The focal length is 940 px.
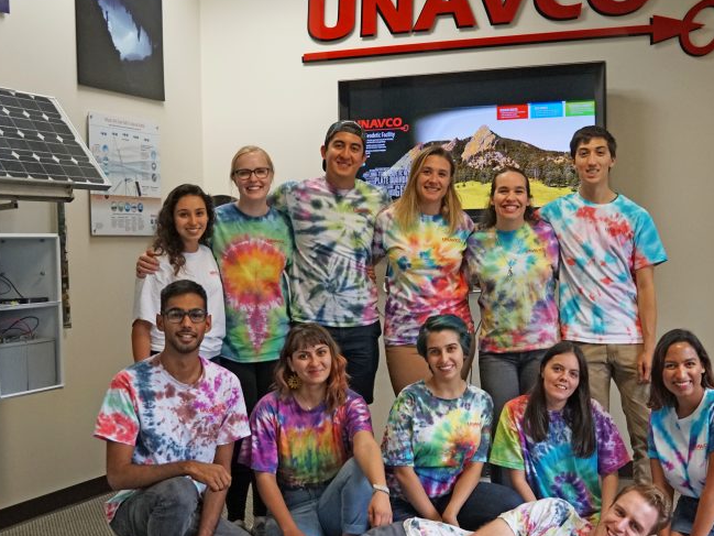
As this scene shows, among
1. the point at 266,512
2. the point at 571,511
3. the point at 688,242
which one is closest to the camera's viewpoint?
the point at 571,511

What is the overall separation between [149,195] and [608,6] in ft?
7.94

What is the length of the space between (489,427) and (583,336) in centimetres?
69

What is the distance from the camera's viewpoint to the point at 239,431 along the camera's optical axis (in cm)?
296

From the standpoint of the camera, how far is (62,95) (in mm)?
4269

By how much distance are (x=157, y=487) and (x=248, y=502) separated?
1415 mm

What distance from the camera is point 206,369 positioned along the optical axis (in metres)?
2.99

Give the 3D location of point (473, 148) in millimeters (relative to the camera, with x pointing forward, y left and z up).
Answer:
(4592, -574, 589)

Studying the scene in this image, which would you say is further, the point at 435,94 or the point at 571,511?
the point at 435,94

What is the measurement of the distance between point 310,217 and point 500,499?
49.3 inches

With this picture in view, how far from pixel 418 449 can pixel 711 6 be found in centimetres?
267

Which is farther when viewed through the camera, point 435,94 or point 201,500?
point 435,94

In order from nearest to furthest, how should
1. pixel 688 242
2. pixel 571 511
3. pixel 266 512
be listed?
pixel 571 511
pixel 266 512
pixel 688 242

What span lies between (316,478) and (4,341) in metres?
1.37

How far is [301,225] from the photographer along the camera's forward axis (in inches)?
139

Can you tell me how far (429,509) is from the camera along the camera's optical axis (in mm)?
2883

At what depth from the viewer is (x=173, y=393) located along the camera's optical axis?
115 inches

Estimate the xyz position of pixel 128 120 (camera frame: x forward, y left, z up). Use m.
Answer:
(4.62, 1.09, 0.71)

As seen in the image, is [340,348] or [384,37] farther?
[384,37]

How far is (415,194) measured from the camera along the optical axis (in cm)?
341

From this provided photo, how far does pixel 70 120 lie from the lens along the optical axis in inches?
170

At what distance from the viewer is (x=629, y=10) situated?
14.5 feet

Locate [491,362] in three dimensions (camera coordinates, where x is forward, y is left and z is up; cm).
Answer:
(341, -49, -35)
